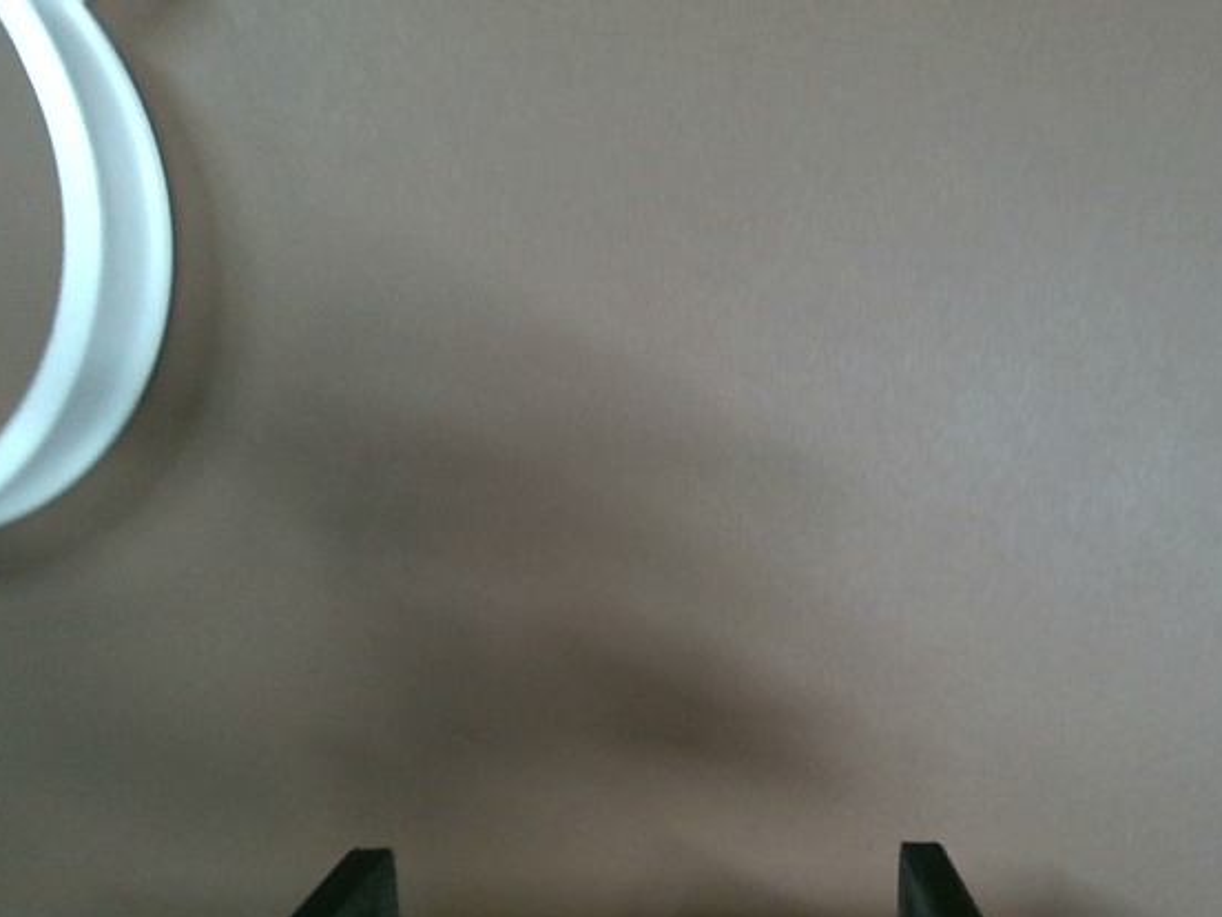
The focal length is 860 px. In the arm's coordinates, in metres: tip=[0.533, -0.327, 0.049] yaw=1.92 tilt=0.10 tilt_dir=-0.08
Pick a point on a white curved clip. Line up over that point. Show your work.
White curved clip: pixel (116, 260)
Going straight down, the gripper lands at: (674, 747)
Error right in the image ≈ -0.123 m
Error up in the image ≈ 0.121 m
Image right, in the arm's axes = (cos(yaw), sin(yaw)) = (cos(1.92), sin(1.92)) = (-0.342, 0.940)
Image up, in the arm's axes = (-sin(yaw), cos(yaw)) = (-0.940, -0.342)
Move = error right × image right + error up × image up = -0.123 × (-0.342, 0.940) + 0.121 × (-0.940, -0.342) = (-0.072, -0.157) m
Target = tip + move = (0.533, -0.327) + (-0.072, -0.157) = (0.461, -0.484) m
Distance to move = √((-0.072)² + (-0.157)²) = 0.173 m
Already lined up (within 0.02 m)? 0.173 ≥ 0.02, so no
